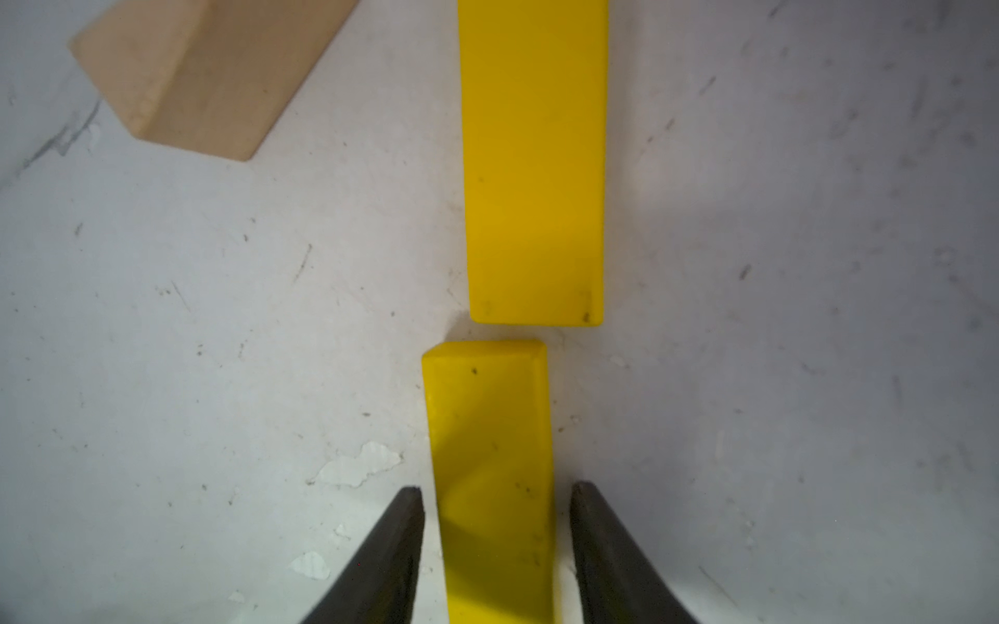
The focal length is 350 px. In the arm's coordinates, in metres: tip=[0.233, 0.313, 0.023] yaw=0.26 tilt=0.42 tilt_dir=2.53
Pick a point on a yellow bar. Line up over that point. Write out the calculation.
Yellow bar: at (484, 380)
Spot straight below the gripper: (495, 506)
Offset right in the picture ≈ -0.001 m
Offset up in the picture ≈ 0.035 m
Picture right, in the arm's axes = (cos(yaw), sin(yaw)) = (cos(0.26), sin(0.26)) = (0.966, 0.257)
Picture up, in the arm's axes = (-sin(yaw), cos(yaw)) = (-0.257, 0.966)
Move = offset right × picture right + offset up × picture up = -0.001 × (0.966, 0.257) + 0.035 × (-0.257, 0.966) = (-0.010, 0.034) m
Target = tip + move = (0.233, 0.313) + (-0.010, 0.034) = (0.223, 0.347) m
Distance to move = √((-0.010)² + 0.034²) = 0.035 m
Lined up already (within 0.02 m)? 0.035 ≥ 0.02, so no
